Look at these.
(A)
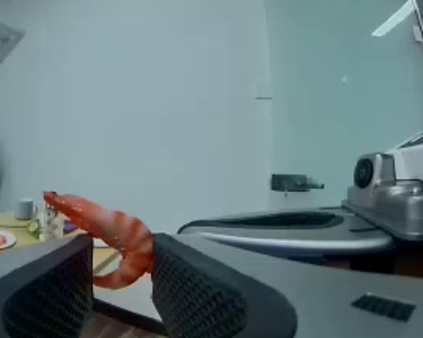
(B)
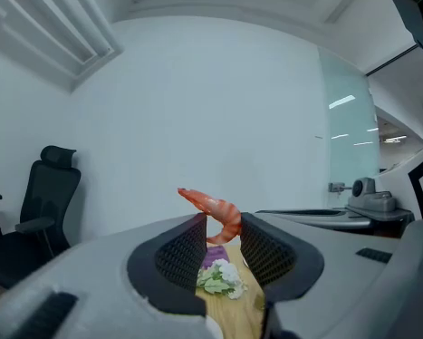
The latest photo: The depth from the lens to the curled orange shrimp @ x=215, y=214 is 0.11 m.
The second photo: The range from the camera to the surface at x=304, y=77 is 0.88 m.
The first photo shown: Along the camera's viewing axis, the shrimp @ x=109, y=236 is 0.10 m out.
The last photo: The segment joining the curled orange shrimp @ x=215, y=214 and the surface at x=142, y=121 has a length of 1.03 m.
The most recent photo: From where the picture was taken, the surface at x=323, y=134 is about 0.91 m away.
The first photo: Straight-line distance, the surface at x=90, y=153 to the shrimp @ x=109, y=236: 1.43 m.
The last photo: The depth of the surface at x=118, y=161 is 0.94 m.
